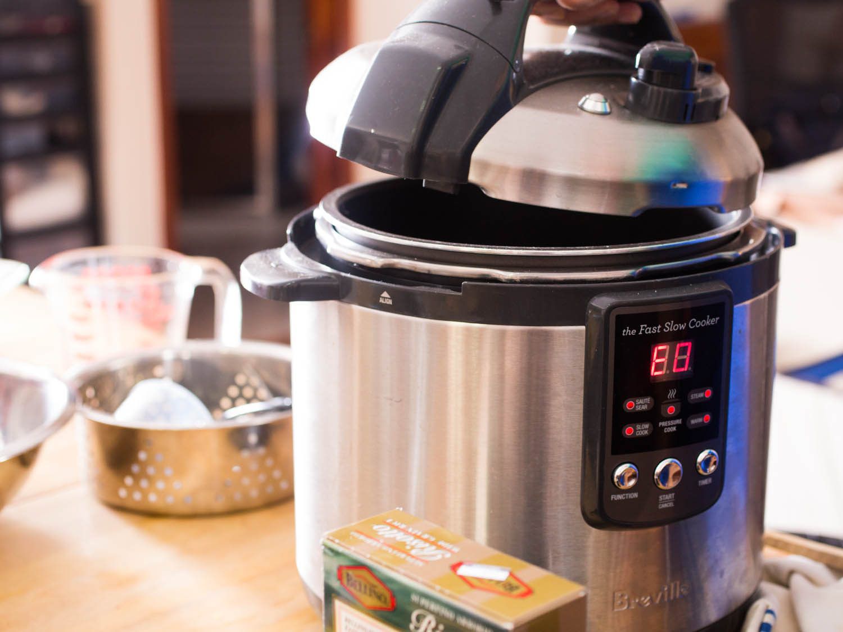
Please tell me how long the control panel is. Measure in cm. around 12.9 centimetres
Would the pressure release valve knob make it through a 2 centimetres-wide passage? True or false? false
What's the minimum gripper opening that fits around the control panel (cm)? around 7.7 centimetres
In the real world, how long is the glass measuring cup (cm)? around 18.1 centimetres
